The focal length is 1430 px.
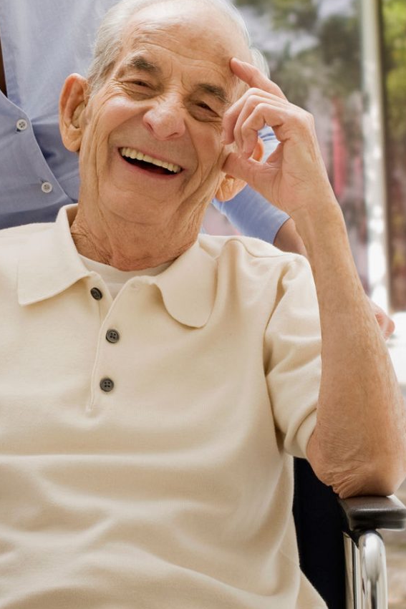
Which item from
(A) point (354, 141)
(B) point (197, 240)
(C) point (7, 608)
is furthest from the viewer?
(A) point (354, 141)

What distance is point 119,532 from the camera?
1.66m

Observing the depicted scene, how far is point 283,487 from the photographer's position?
1.80 m

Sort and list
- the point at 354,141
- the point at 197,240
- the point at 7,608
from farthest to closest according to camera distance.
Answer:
the point at 354,141
the point at 197,240
the point at 7,608

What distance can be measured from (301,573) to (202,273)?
40cm

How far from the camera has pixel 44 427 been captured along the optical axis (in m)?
1.72

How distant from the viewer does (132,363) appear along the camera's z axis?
1.76 m

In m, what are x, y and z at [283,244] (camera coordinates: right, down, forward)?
(0.12, -0.09, 2.11)

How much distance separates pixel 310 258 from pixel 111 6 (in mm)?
648

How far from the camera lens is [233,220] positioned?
85.2 inches

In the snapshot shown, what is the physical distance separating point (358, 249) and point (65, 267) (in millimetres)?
4777

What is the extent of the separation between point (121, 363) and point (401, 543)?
3761mm

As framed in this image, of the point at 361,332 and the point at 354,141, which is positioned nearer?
the point at 361,332

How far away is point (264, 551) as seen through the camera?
68.3 inches

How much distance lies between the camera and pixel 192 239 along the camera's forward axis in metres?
1.90

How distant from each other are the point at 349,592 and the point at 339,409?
283mm

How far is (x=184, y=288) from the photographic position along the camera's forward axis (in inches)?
72.1

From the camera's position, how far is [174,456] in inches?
67.4

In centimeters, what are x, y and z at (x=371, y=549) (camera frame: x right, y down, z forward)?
(18, 27, 159)

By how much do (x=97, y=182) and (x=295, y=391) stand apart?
1.27ft

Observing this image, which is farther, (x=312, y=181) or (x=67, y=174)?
(x=67, y=174)

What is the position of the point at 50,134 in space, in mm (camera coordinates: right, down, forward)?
(-223, -248, 2076)

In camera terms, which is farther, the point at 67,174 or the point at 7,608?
the point at 67,174
